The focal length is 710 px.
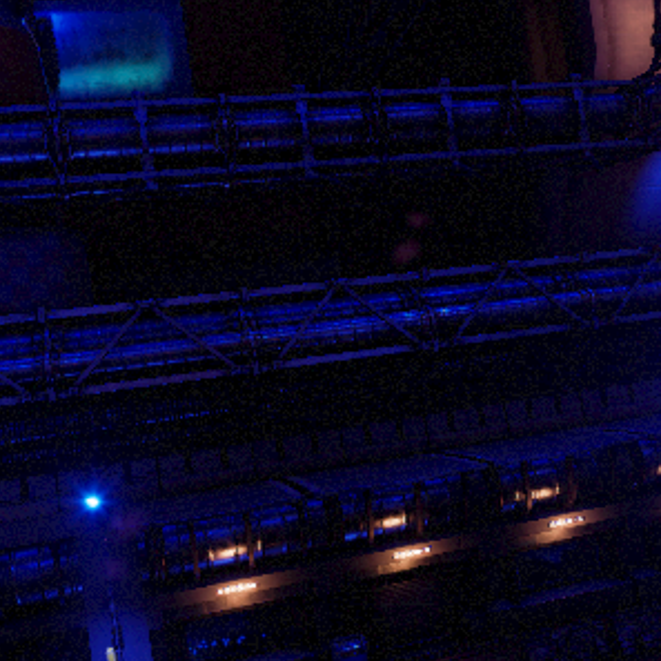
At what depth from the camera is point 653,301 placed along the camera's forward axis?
21804mm

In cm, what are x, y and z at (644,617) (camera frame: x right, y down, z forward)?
(812, 754, 1870)

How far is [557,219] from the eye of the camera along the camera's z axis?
108ft

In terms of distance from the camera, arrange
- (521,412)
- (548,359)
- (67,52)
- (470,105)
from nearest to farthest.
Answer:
(521,412) → (548,359) → (470,105) → (67,52)

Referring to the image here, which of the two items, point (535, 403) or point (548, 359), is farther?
point (548, 359)

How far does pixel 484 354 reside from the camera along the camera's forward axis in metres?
21.6

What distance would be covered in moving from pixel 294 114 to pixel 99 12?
47.3 feet

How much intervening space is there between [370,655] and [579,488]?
8200 mm

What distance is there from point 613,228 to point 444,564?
2034 cm

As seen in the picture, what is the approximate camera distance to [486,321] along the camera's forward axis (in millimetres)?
20152

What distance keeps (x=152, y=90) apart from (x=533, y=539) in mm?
24423

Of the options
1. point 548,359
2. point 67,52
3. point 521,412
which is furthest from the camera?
point 67,52

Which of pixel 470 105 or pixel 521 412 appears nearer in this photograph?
pixel 521 412

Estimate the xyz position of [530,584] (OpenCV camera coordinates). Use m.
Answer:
(6.08, 7.85, 21.86)

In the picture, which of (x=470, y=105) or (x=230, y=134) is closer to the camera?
(x=230, y=134)

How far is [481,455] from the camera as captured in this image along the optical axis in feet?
57.3

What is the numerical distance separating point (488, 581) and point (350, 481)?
7843 mm

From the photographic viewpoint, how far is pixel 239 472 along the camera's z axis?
19.0m

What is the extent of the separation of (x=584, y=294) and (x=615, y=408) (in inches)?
158

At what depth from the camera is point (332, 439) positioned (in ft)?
65.2

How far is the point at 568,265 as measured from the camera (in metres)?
22.4

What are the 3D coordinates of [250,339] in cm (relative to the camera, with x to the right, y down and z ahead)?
(-208, 28, 1804)

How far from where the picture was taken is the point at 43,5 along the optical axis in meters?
31.1
